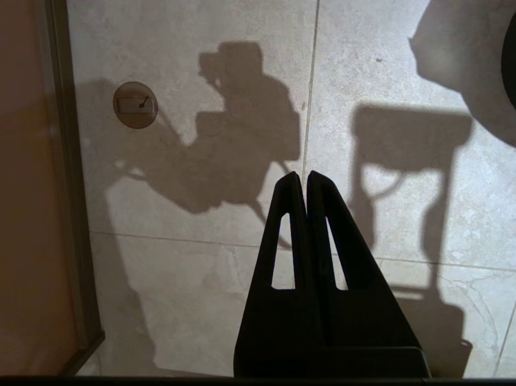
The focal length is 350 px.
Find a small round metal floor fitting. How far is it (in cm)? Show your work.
Pixel: (135, 105)
Edge pixels: (124, 83), (146, 126)
Size in the image = sqrt((146 - 124)^2 + (126 - 83)^2) = 48 px
Real size: about 5.9 cm
Depth = focal length * real size / size in the image = 350 * 5.9 / 48 = 43.0 cm
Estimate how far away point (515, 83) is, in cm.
38.3
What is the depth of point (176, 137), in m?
0.462
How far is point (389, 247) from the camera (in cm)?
47.4
